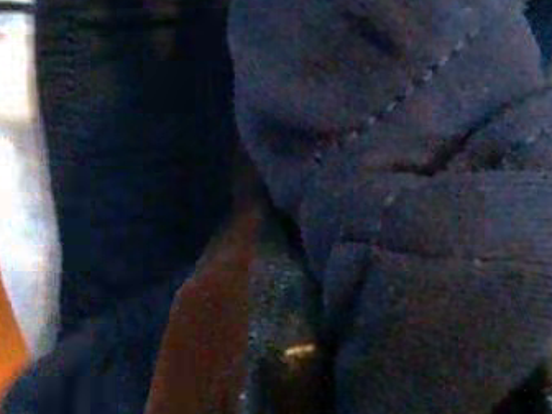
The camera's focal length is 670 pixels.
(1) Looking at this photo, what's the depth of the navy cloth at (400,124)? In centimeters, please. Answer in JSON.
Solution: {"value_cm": 6.0}
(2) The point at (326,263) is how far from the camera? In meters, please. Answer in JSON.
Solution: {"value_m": 0.061}
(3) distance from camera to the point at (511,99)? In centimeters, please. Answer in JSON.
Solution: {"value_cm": 6.2}
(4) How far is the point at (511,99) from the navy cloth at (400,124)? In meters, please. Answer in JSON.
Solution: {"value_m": 0.011}
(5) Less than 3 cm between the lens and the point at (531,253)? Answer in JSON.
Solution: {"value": false}
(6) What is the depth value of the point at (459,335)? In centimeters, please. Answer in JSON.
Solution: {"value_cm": 5.6}
